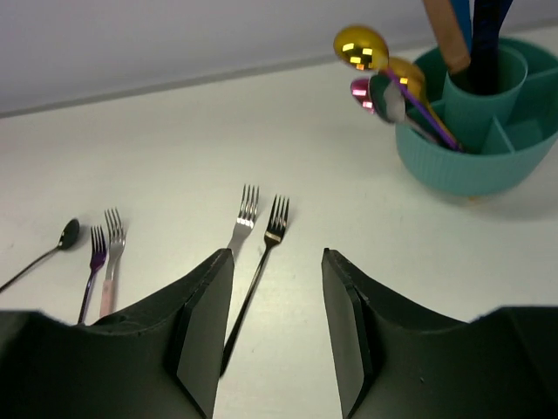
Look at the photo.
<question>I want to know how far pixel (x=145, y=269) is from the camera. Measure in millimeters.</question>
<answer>I'd say 442 millimeters.</answer>
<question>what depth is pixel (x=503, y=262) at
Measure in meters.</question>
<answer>It's roughly 0.330 meters from the lens.</answer>
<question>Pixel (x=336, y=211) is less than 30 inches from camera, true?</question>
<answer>Yes</answer>
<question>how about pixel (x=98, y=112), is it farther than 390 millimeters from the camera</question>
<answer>Yes</answer>
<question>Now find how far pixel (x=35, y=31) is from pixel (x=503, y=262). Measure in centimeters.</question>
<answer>I'd say 74.6 centimeters.</answer>
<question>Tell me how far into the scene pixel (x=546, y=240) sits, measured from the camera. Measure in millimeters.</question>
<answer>About 327 millimeters.</answer>
